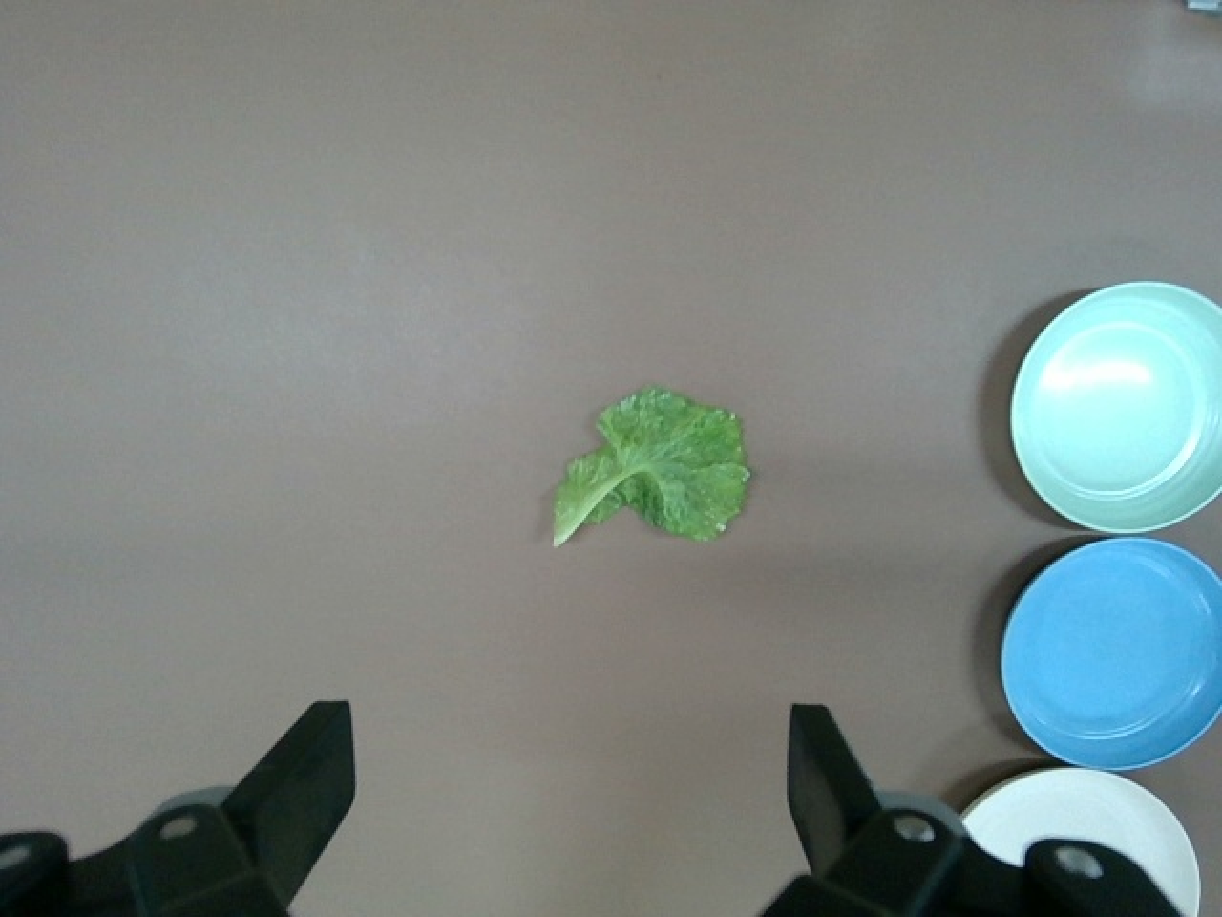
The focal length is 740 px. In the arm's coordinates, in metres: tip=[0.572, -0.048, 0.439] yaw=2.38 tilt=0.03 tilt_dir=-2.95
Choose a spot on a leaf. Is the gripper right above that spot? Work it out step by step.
Leaf: pixel (673, 459)
Going straight down, the gripper lands at: (597, 507)
Gap right in the picture: about 0.061 m
Gap up in the picture: about 0.037 m
Picture right, in the arm's axes = (cos(yaw), sin(yaw)) = (cos(2.38), sin(2.38)) = (-0.724, 0.690)
Picture up, in the arm's axes = (-sin(yaw), cos(yaw)) = (-0.690, -0.724)
Move = gap right * picture right + gap up * picture up = 0.061 * (-0.724, 0.690) + 0.037 * (-0.690, -0.724) = (-0.070, 0.015) m
Goal = tip + move = (0.572, -0.048) + (-0.070, 0.015) = (0.502, -0.033) m
Length of the move = sqrt((-0.070)^2 + 0.015^2) = 0.072 m
Lined up (within 0.02 m)? 0.072 >= 0.02, so no
